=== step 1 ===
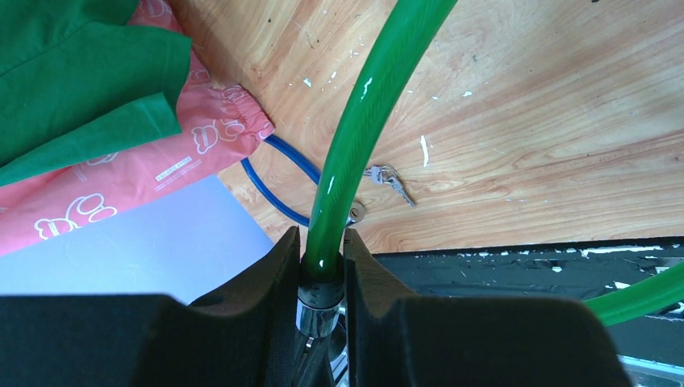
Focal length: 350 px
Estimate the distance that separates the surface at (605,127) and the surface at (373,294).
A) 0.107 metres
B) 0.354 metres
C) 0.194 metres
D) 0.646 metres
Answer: C) 0.194 metres
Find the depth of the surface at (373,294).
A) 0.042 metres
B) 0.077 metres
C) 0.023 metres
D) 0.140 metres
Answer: B) 0.077 metres
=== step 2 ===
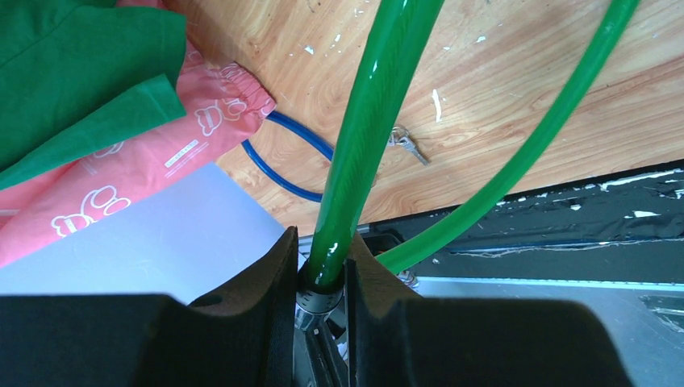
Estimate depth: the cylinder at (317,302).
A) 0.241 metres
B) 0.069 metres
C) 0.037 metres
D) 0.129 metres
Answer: D) 0.129 metres
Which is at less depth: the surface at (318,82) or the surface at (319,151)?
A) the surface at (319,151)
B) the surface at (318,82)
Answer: B) the surface at (318,82)
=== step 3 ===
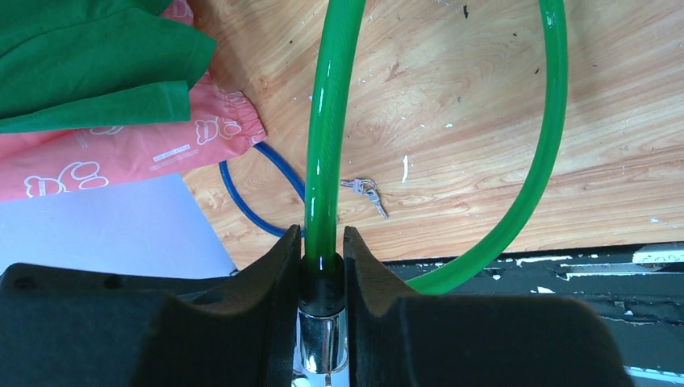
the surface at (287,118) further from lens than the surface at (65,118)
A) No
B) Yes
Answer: B) Yes
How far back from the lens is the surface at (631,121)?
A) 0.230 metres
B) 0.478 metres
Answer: A) 0.230 metres
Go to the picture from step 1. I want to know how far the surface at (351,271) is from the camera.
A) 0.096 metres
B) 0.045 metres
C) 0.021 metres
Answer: A) 0.096 metres
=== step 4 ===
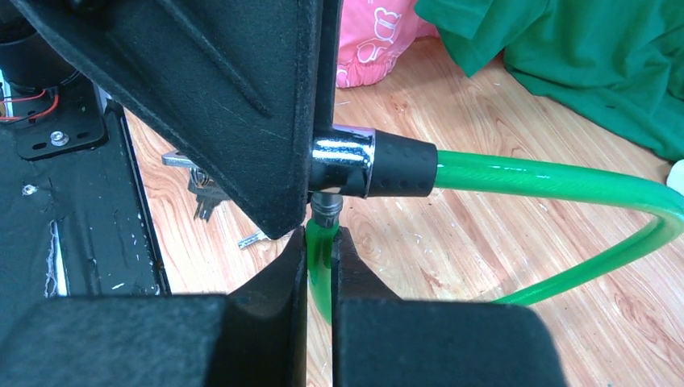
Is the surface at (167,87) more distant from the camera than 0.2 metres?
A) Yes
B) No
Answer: B) No
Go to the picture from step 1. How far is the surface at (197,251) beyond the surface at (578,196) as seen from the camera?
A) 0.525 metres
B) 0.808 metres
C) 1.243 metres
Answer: A) 0.525 metres
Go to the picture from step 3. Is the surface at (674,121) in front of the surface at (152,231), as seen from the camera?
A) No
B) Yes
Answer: B) Yes
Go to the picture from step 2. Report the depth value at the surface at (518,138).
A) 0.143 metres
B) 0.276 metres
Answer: B) 0.276 metres
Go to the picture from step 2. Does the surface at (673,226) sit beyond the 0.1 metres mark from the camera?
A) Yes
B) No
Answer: A) Yes
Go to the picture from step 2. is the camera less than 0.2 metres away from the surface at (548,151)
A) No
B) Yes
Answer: A) No
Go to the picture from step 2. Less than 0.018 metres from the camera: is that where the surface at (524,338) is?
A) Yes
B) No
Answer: B) No
